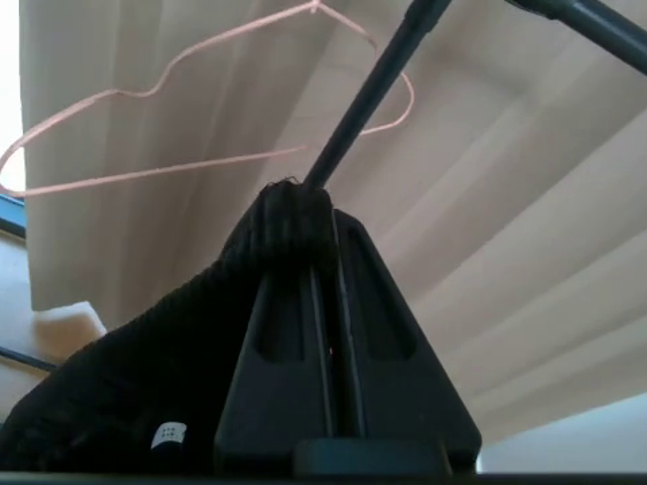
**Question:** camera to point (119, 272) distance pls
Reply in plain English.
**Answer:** It's 95.7 cm away.

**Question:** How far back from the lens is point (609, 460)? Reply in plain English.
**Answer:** Roughly 101.1 cm.

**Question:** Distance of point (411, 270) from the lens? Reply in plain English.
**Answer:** It's 78.0 cm away.

